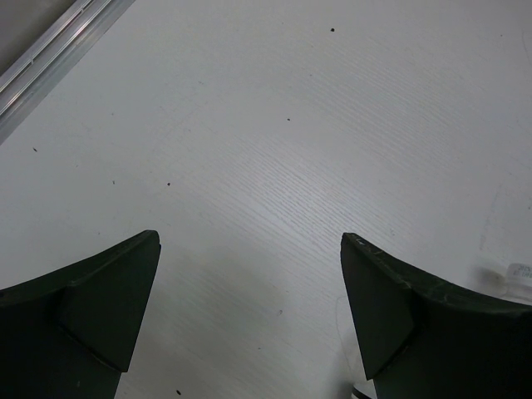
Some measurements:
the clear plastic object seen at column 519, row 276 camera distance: 242 millimetres
